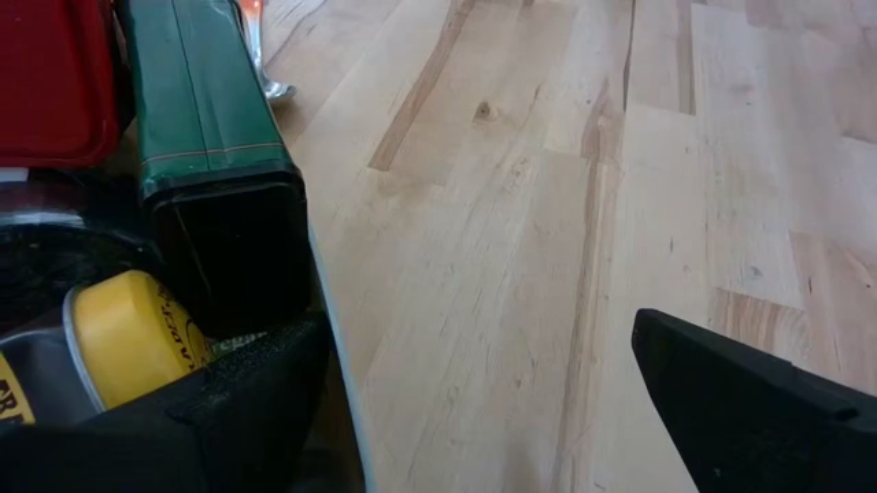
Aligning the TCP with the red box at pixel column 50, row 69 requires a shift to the left.
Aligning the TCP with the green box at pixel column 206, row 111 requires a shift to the left.
